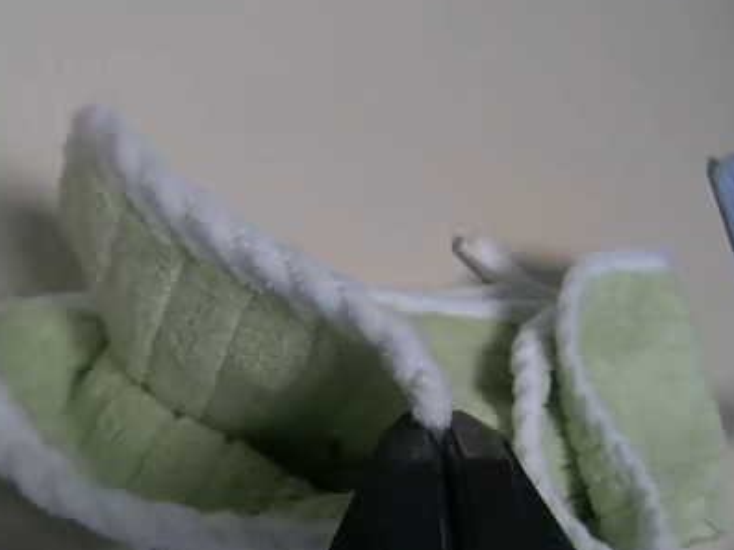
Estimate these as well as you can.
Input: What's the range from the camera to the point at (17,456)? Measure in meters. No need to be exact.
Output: 0.14 m
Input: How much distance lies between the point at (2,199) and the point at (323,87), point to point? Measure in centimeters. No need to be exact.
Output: 13 cm
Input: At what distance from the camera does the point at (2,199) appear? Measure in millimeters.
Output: 183 mm
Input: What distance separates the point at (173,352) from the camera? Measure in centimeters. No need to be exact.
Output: 13 cm
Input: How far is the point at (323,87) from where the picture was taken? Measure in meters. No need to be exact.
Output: 0.28 m
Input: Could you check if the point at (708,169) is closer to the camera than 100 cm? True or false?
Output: true
